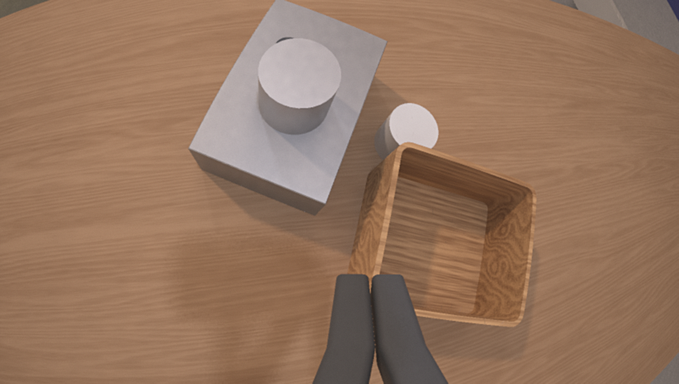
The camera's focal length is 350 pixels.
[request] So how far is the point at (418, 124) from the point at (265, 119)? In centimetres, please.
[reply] Roughly 9 centimetres
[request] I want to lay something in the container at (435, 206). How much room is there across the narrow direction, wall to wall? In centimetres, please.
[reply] Roughly 8 centimetres
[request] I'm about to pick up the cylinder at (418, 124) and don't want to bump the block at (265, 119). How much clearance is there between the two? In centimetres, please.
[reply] Roughly 2 centimetres
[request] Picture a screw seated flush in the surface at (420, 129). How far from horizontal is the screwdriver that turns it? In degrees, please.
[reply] Roughly 90°
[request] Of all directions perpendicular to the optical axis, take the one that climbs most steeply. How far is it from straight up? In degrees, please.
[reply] Roughly 73°
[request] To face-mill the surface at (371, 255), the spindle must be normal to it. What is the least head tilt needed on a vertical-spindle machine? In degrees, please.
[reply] Roughly 90°
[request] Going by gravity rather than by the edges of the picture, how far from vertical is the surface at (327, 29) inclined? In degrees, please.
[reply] Roughly 90°
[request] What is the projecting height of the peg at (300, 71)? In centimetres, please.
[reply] Roughly 3 centimetres
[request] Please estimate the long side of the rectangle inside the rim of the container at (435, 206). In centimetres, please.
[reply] Roughly 9 centimetres
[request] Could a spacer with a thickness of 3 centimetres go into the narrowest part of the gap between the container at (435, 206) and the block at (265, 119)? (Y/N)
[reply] N
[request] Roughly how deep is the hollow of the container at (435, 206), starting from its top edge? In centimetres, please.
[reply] Roughly 5 centimetres
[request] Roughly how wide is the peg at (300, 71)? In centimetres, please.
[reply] Roughly 4 centimetres
